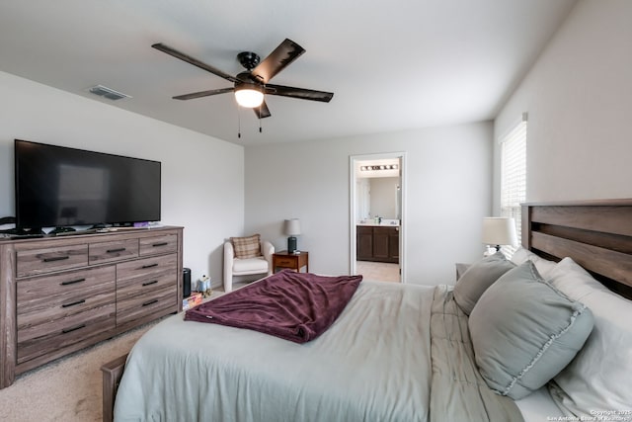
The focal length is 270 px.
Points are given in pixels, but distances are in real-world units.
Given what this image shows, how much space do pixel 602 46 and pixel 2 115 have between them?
4.23 m

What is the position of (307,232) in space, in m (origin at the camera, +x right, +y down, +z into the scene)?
(-0.15, 0.38, 4.80)

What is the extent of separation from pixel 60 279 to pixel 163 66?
1973mm

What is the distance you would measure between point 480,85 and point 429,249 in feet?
7.49

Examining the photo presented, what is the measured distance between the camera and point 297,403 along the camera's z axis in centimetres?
109

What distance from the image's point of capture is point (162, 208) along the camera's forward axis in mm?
3705

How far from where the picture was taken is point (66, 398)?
6.19 feet

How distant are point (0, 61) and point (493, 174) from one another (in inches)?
205

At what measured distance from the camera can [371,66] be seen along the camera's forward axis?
2.26m

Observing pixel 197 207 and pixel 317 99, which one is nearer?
pixel 317 99

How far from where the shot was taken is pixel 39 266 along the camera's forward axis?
2166mm

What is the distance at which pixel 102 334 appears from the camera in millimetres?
2561

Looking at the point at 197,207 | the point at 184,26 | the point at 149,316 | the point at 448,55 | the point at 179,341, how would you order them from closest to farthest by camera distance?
the point at 179,341, the point at 184,26, the point at 448,55, the point at 149,316, the point at 197,207

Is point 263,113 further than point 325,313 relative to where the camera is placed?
Yes

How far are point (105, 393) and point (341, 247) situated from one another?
3.49 m

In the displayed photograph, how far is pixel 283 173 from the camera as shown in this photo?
4918 millimetres

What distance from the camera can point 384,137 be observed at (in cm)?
427

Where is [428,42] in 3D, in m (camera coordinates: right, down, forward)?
(0.79, -1.19, 1.92)

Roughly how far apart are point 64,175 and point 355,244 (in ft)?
12.1

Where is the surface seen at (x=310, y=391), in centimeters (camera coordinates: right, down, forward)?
(-2, 72, 108)

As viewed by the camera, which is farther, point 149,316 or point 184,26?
point 149,316

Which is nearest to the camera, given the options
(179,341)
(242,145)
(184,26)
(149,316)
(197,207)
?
(179,341)

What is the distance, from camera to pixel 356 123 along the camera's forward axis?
378cm
